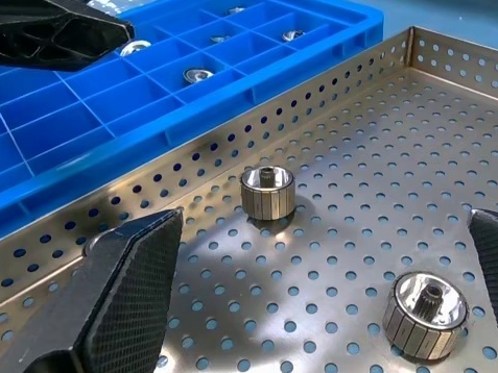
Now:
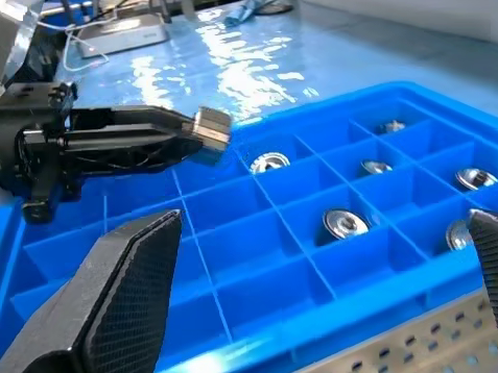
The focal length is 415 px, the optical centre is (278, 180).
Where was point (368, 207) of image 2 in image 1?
[216, 62]
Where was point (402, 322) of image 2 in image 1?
[240, 113]
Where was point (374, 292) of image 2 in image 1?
[216, 94]
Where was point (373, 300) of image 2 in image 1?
[216, 98]
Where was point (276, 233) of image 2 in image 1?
[149, 93]
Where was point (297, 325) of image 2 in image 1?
[166, 118]
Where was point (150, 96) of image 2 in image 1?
hidden
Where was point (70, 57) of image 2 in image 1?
out of view
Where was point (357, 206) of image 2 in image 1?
[209, 64]
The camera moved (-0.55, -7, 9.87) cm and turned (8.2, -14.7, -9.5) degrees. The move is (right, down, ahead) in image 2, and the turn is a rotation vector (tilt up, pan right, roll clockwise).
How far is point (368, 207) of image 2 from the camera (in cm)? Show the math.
Match in image 1: (216, 62)
Lens distortion: small
Without the rotation = (216, 62) rotated by (-8.2, 14.7, 9.5) degrees = (338, 125)
Shift in y = 125 - 207 = -82 px
Pixels from centre = 125 - 180 = -55 px
Depth = (focal length × move down - pixels from centre × move ahead) / shift = (415 × (-7) - (-55) × 9.87) / (-82) = (-2905 - (-542.85)) / (-82) = -2362.15 / (-82) = 28.8 cm
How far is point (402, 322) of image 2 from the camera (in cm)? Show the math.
Match in image 1: (240, 113)
Lens distortion: small
Without the rotation = (240, 113) rotated by (-8.2, 14.7, 9.5) degrees = (353, 176)
Shift in y = 176 - 322 = -146 px
Pixels from centre = 176 - 180 = -4 px
Depth = (focal length × move down - pixels from centre × move ahead) / shift = (415 × (-7) - (-4) × 9.87) / (-146) = (-2905 - (-39.48)) / (-146) = -2865.52 / (-146) = 19.6 cm
